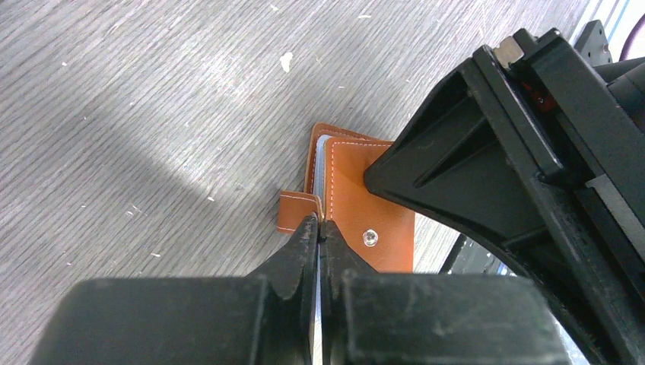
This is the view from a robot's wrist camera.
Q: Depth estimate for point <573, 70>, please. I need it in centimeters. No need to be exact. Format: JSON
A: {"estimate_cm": 9}
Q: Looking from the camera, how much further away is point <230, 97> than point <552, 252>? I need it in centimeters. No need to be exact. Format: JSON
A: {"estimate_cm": 6}
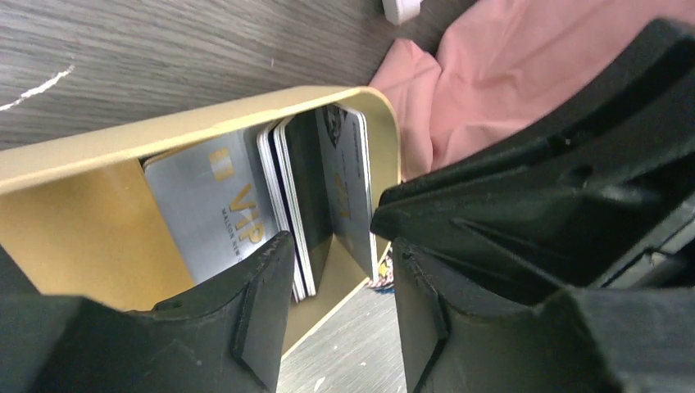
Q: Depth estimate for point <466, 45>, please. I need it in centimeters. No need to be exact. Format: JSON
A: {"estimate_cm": 26}
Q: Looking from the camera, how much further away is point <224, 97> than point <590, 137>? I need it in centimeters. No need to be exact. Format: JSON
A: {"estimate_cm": 3}
